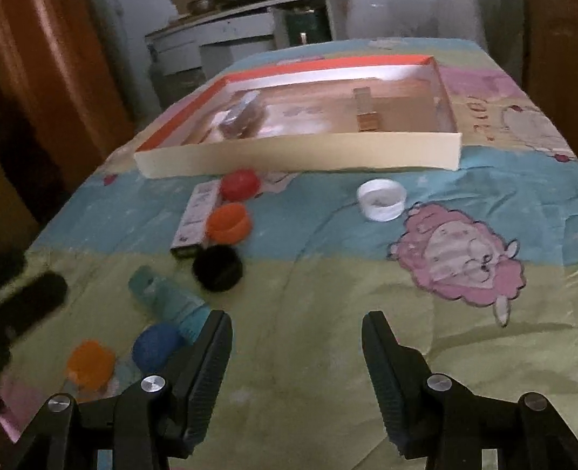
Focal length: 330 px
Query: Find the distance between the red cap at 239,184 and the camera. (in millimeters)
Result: Around 255 millimeters.
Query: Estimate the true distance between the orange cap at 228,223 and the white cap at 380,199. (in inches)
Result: That's roughly 4 inches.
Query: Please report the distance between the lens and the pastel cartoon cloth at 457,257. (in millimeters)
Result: It's 170 millimeters away.
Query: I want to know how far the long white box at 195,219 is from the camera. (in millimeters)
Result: Close to 235 millimeters.
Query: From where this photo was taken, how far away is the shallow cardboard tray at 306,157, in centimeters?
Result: The camera is 25 centimeters from the shallow cardboard tray at 306,157.
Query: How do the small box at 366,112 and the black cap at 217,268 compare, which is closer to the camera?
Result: The black cap, it seems.
